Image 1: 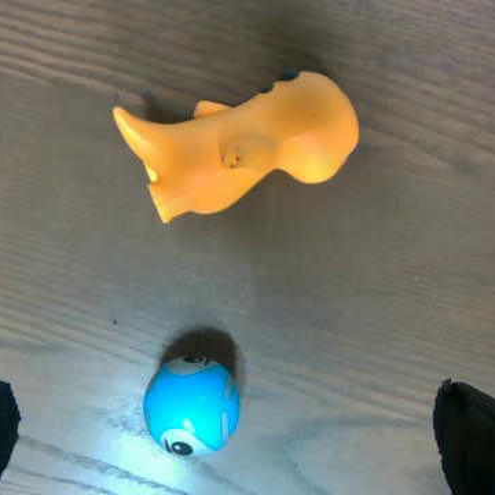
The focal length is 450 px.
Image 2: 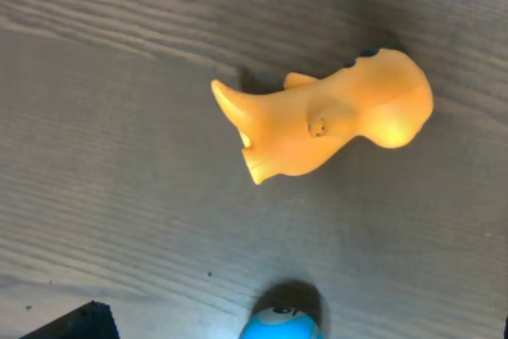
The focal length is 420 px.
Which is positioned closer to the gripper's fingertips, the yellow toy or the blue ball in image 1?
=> blue ball
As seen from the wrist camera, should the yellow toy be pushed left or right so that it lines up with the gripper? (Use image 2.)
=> left
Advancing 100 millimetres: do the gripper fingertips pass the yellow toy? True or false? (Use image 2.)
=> False.
